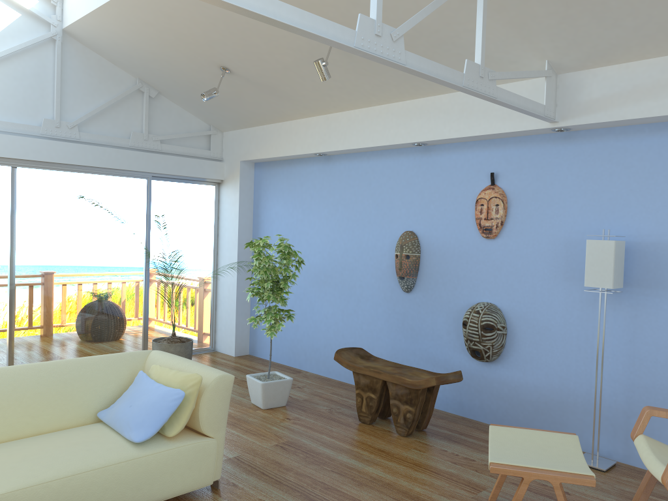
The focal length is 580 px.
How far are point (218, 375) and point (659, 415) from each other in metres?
2.28

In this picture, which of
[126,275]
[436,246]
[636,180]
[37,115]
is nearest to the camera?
[636,180]

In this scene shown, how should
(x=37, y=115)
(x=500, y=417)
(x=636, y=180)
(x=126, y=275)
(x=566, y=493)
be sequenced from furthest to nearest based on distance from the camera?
(x=126, y=275), (x=37, y=115), (x=500, y=417), (x=636, y=180), (x=566, y=493)

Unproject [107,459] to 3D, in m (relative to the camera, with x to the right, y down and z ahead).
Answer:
(-1.06, 0.98, 2.72)

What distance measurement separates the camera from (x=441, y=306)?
4.79 metres

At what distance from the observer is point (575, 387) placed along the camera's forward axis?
13.1 feet

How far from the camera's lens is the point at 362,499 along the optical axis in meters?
3.14

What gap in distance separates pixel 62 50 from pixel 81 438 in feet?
13.2

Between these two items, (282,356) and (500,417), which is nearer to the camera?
(500,417)

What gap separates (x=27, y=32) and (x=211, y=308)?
3340mm

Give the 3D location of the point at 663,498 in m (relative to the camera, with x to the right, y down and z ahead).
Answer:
(1.87, 1.40, 3.27)

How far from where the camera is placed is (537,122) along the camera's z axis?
3.99 metres

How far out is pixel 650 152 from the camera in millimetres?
3664

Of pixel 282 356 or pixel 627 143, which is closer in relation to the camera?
pixel 627 143

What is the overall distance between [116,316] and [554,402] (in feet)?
13.8

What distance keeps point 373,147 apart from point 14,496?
145 inches

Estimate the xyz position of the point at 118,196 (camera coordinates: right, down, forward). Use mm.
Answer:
(-2188, -546, 5871)

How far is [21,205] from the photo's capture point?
17.2ft

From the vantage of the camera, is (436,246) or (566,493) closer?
(566,493)

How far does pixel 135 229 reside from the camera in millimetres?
6015

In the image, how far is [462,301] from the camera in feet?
15.2

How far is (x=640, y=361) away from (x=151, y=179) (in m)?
4.79

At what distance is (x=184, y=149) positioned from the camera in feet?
20.8
